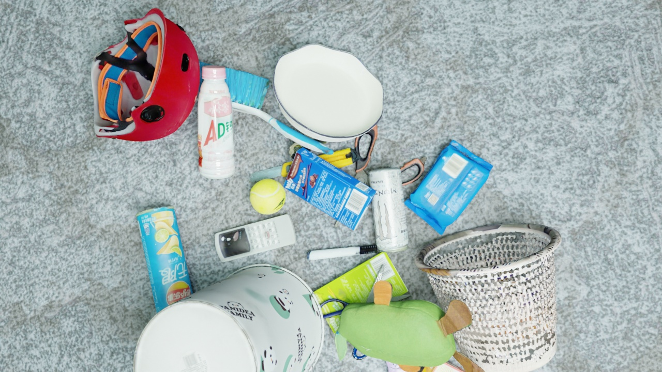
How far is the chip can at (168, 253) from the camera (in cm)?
86.5
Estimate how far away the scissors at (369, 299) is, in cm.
84.0
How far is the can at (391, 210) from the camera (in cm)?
84.8
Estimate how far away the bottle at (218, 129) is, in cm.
85.0
